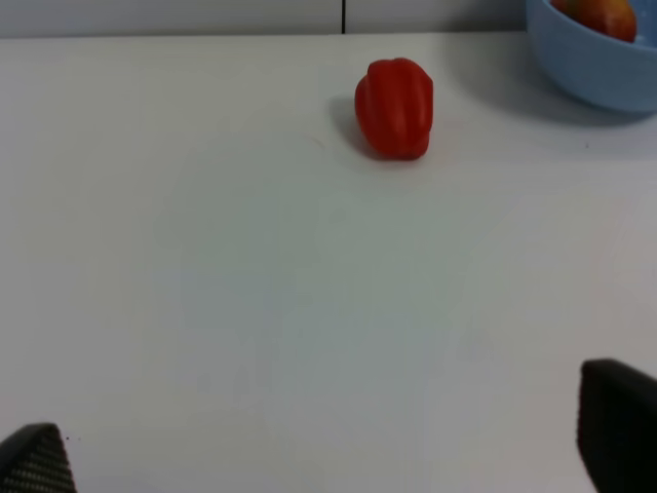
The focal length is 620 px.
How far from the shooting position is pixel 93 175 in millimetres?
539

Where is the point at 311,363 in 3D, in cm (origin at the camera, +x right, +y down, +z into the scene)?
(-1.1, 8.1, 42.1)

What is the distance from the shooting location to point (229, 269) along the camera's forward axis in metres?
0.473

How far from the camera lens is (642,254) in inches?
19.04

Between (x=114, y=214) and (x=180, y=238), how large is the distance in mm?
62

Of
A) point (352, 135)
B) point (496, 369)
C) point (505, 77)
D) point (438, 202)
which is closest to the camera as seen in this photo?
point (496, 369)

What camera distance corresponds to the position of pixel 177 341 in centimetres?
43.2

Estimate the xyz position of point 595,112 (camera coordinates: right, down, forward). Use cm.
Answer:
(25.3, -12.3, 59.3)

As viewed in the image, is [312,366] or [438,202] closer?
[312,366]

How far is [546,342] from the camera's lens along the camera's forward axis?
0.433m

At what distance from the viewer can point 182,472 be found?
37.4 cm

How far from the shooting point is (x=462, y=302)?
454mm

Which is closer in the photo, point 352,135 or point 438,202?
point 438,202

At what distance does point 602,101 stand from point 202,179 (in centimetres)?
35.4

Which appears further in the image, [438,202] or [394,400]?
[438,202]

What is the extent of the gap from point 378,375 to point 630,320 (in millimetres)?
185

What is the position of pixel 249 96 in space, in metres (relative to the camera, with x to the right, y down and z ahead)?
(-0.076, -0.143, 0.610)

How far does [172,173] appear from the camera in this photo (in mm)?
541

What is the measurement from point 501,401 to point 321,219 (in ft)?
0.645

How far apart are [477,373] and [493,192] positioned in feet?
0.571

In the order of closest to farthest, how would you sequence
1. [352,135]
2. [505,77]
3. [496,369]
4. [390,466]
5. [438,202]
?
[390,466]
[496,369]
[438,202]
[352,135]
[505,77]

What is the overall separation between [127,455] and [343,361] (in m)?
0.146

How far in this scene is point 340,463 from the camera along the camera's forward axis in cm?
37.7
